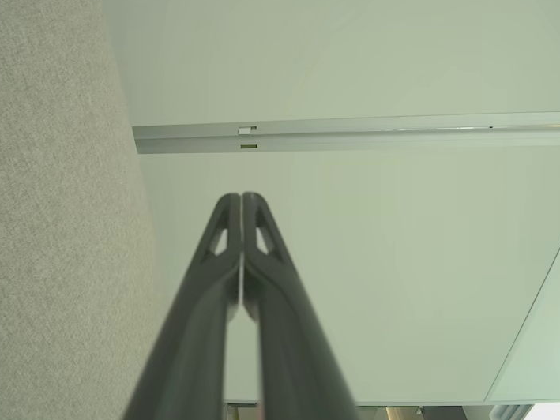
Taking depth into account, point 502,207 and point 536,262 are 8 inches apart.
The direct distance between point 408,20 and point 521,3 works out to 7 inches.
Of point 521,3 and point 536,262, the camera is closer to point 521,3.
Judging by eye, point 502,207 is 35 inches from the camera.
The camera is separated from point 408,20 by 25 inches.
Point 34,140 lies at roughly 9 inches from the camera.
Taking point 280,288 as the reference, point 461,73 is farther away by 25 inches.
The direct distance between point 461,73 and point 280,288 works out to 30 inches.
